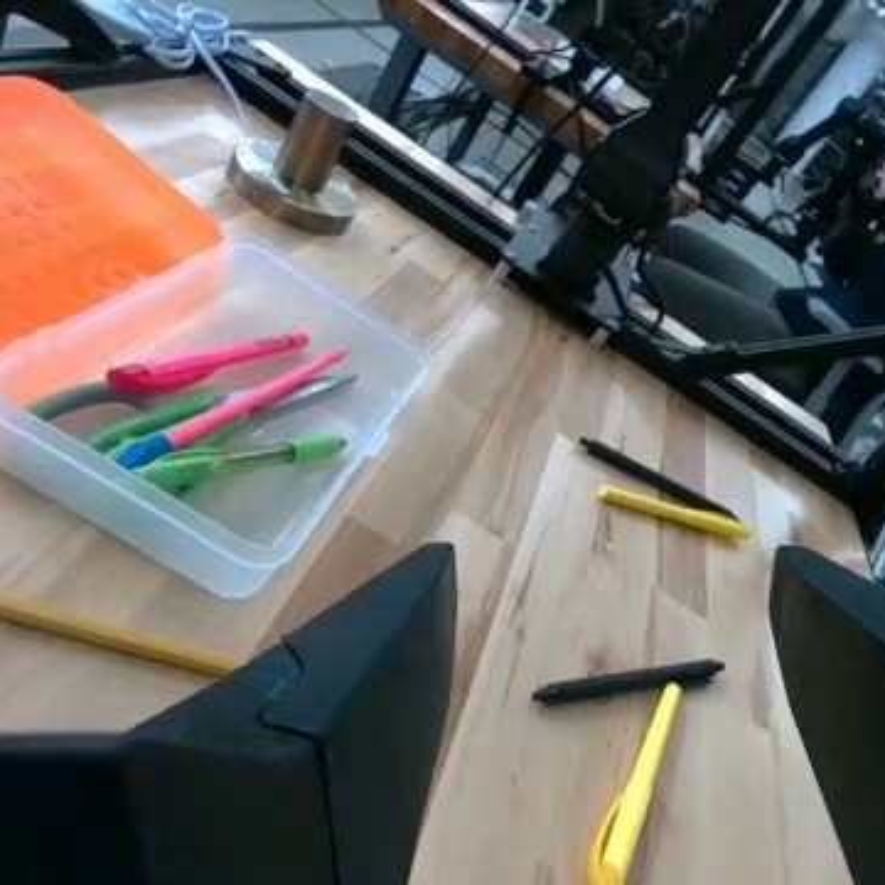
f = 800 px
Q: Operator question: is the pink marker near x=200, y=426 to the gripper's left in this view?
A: yep
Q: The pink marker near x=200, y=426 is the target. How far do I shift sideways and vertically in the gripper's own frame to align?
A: Go 16.6 centimetres left and 5.4 centimetres down.
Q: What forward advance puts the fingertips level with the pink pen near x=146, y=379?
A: About 24.3 centimetres.
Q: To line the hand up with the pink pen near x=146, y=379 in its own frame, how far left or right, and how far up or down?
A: Go 19.1 centimetres left and 3.5 centimetres down.
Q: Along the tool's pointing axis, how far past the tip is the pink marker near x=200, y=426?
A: Estimated 23.5 centimetres.
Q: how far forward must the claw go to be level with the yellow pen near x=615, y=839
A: 15.5 centimetres more.
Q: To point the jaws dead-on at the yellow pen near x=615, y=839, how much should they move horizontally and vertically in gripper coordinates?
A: Move 1.5 centimetres right and 20.6 centimetres down.
